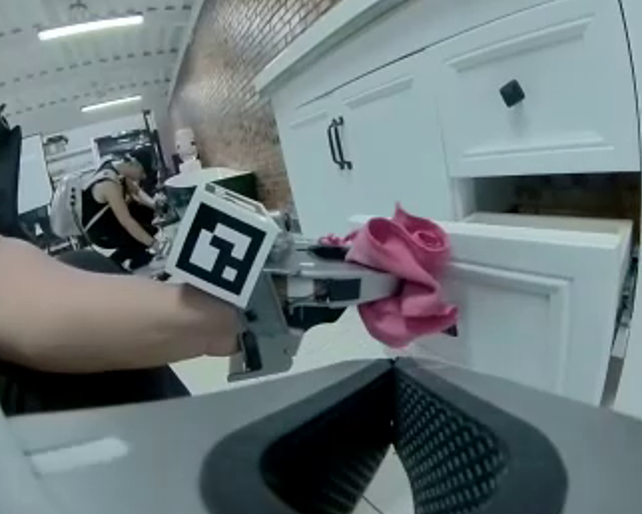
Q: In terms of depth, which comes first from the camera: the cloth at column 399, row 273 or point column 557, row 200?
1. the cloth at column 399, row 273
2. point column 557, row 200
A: 1.
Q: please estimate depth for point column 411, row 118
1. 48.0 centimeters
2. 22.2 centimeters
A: 1.
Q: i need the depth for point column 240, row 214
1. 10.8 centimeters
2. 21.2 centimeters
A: 2.
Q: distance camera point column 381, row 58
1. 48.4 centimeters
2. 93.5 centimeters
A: 1.
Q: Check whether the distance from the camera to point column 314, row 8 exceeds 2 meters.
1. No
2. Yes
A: 1.
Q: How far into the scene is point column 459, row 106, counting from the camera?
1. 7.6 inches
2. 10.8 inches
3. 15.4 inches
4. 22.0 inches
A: 3.
